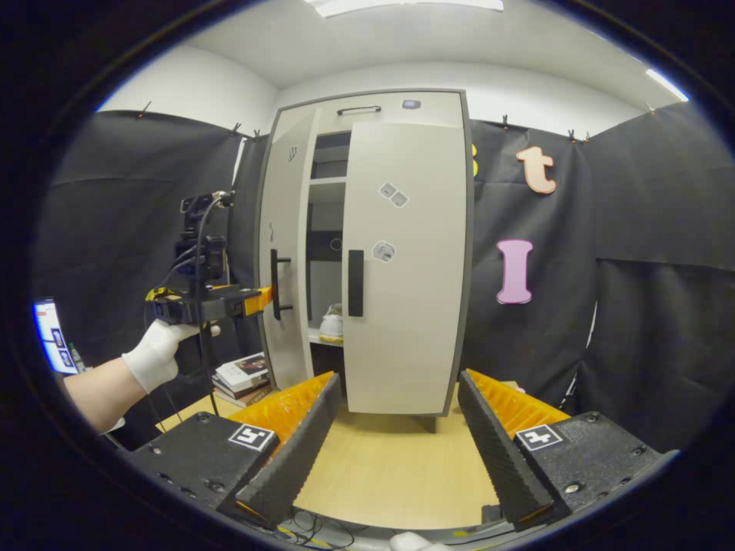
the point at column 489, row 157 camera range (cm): 87.5
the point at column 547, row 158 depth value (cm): 78.2
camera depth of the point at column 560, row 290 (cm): 84.0
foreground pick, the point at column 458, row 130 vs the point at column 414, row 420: point at column 458, row 130
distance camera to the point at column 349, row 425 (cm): 62.4
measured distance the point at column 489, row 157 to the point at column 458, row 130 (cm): 59.2
